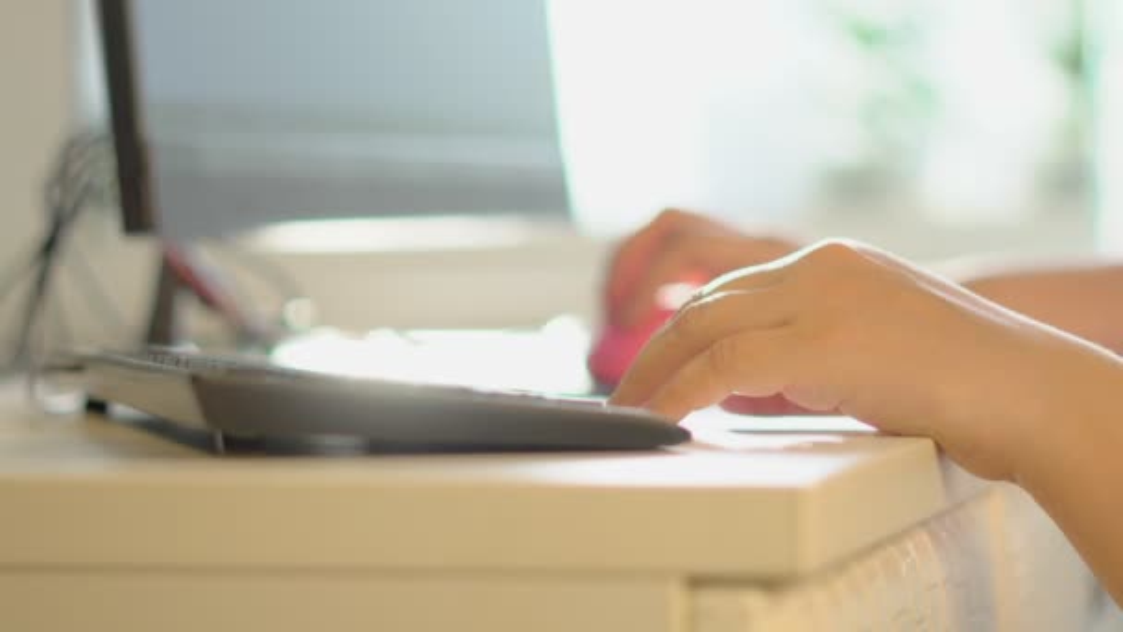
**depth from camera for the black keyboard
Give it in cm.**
82.8

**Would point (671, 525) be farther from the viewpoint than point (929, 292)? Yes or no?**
no

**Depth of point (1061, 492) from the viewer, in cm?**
87.6

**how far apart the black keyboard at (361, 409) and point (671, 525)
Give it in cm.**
13.5

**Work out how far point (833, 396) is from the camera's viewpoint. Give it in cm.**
87.4

